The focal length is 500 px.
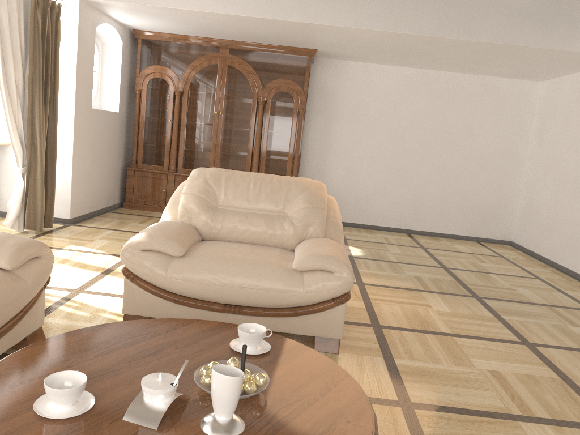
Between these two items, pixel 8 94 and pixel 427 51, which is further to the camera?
pixel 427 51

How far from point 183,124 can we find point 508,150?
4.49 metres

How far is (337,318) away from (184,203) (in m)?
1.26

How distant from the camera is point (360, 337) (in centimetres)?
309

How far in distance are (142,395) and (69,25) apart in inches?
187

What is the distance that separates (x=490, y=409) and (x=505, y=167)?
5.38m

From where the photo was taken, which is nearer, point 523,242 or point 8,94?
point 8,94

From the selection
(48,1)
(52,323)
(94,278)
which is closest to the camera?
(52,323)

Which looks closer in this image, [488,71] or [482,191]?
[488,71]

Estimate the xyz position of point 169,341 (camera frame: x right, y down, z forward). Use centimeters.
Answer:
(-43, 44, 180)

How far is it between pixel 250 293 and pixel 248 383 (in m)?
1.27

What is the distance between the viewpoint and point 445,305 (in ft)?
13.0

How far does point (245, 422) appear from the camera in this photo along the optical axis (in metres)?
1.35

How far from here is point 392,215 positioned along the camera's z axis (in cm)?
723

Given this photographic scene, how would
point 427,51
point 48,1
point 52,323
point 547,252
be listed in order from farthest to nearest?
point 547,252 > point 427,51 > point 48,1 > point 52,323

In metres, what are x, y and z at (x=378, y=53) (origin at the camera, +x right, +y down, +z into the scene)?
(1.08, -2.01, 6.15)

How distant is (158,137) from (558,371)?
209 inches

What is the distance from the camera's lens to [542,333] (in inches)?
140

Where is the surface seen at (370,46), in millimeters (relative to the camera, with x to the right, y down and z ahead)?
(930, -1968, 5788)

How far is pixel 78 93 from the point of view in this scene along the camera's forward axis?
205 inches

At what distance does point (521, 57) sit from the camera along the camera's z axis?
546 centimetres

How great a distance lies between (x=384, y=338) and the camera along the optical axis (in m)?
3.12

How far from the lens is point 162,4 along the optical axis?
16.3 ft
